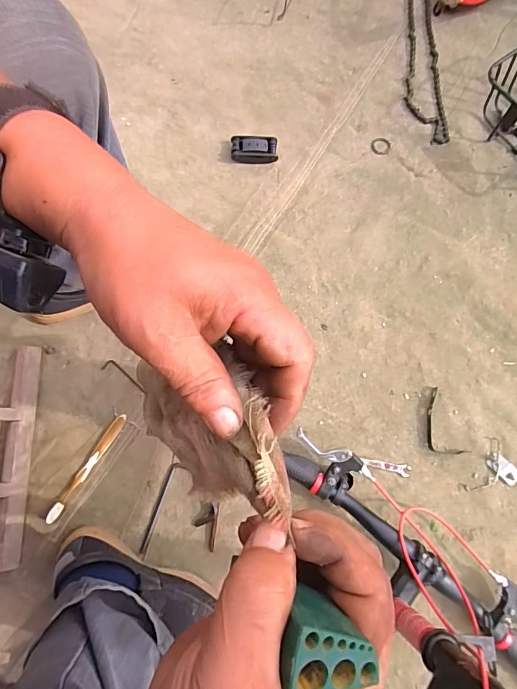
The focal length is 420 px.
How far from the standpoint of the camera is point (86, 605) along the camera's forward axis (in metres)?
0.474

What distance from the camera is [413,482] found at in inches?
26.73

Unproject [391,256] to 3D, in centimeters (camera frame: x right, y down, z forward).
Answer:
(23.6, -15.6, 73.4)

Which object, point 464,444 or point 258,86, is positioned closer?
point 464,444

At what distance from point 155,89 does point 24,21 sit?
2.016 ft

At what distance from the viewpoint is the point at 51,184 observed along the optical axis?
0.604 ft

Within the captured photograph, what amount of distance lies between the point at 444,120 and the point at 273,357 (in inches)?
31.23

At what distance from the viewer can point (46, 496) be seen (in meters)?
0.659

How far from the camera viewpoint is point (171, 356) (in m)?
0.185

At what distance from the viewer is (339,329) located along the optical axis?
722mm

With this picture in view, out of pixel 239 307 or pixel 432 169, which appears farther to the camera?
pixel 432 169

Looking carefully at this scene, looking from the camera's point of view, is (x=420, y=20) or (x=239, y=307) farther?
(x=420, y=20)

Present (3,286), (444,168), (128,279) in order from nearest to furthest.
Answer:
(128,279) → (3,286) → (444,168)

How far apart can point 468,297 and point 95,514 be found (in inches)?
27.72

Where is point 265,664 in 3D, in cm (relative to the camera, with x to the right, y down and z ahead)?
(0.2, 10.5, 14.6)

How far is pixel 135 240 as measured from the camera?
0.182 m

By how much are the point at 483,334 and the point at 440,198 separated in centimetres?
25.5

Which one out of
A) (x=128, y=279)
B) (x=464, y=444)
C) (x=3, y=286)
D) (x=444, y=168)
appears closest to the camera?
(x=128, y=279)

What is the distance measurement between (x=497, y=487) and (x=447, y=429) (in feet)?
0.368

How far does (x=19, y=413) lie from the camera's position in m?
0.653

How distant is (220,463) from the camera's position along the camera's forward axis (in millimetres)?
232

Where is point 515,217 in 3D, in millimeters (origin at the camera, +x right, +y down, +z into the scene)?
(465, -230, 746)

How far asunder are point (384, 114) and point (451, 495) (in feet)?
2.262
